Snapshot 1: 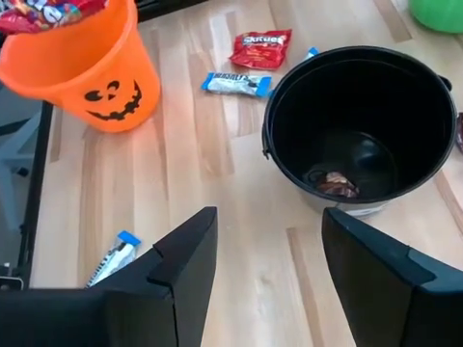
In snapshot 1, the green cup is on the right.
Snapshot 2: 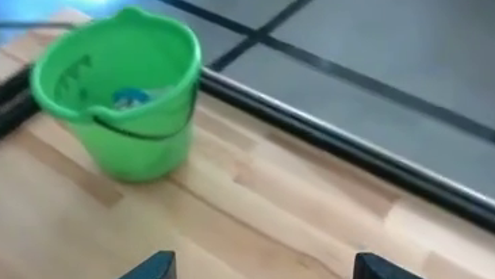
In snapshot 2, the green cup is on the left.
